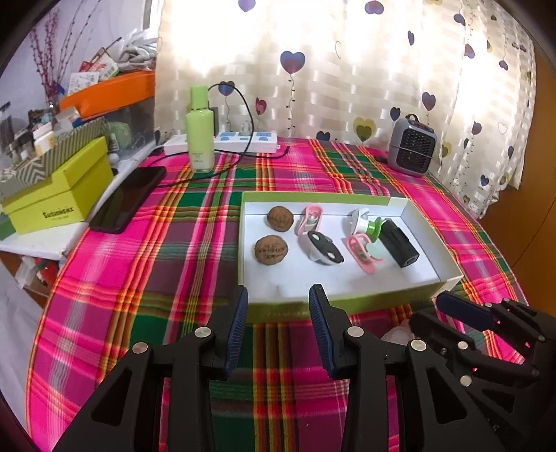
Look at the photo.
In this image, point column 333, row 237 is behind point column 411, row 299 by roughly 7.4 cm.
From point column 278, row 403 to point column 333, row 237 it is 18.8 cm.
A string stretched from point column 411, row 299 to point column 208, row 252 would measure 21.4 cm.
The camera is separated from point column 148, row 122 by 43.2 cm.
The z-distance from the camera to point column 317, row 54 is 37.3 cm.
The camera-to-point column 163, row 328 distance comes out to 15.3 cm.
